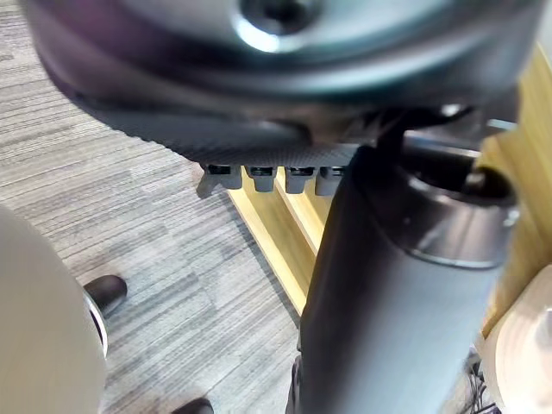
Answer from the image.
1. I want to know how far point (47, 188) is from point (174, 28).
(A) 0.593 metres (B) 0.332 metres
(A) 0.593 metres
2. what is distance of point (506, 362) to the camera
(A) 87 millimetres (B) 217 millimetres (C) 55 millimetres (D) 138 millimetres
(B) 217 millimetres
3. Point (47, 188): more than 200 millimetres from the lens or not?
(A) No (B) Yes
(B) Yes
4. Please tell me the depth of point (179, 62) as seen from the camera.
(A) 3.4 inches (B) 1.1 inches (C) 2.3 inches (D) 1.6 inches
(D) 1.6 inches
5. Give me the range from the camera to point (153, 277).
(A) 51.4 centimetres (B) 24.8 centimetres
(A) 51.4 centimetres
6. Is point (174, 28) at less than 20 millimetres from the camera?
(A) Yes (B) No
(B) No
